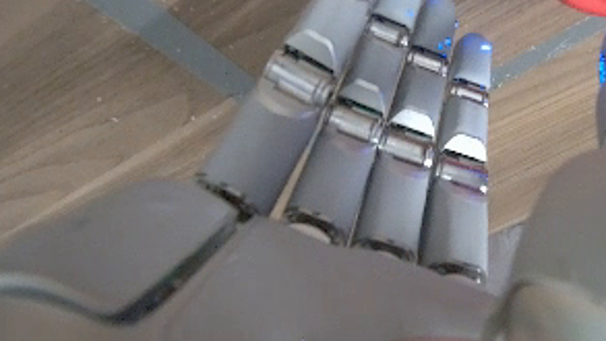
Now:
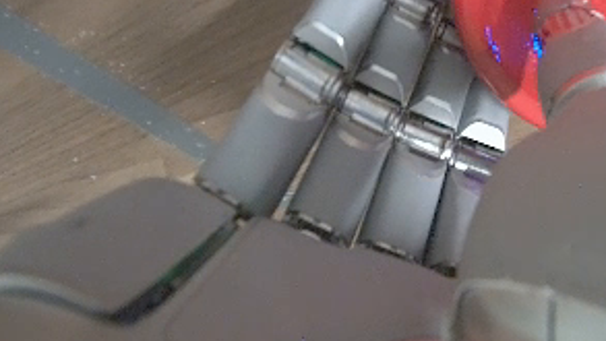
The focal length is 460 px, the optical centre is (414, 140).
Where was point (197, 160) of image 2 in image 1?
[221, 92]
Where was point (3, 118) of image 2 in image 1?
[30, 53]
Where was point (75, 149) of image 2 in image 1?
[100, 87]
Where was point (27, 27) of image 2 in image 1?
out of view
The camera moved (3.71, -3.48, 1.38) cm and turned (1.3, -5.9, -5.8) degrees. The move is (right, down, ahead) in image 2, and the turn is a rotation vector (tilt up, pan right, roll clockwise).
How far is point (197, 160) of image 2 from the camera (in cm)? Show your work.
In image 1: (221, 92)
Lens distortion: small
Corrected for the turn = (221, 92) rotated by (-1.3, 5.9, 5.8) degrees = (280, 88)
Parallax in x = 280 - 197 = 83 px
Pixels from centre = 280 - 414 = -134 px
Depth = (focal length · move right - pixels from centre · move ahead) / parallax = (460 · 3.71 - (-134) · 1.38) / 83 = (1706.6 - (-184.92)) / 83 = 1891.52 / 83 = 22.8 cm
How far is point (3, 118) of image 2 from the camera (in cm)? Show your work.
In image 1: (30, 53)
Lens distortion: small, but non-square pixels can throw off triangulation
Estimated depth ≈ 19.1 cm
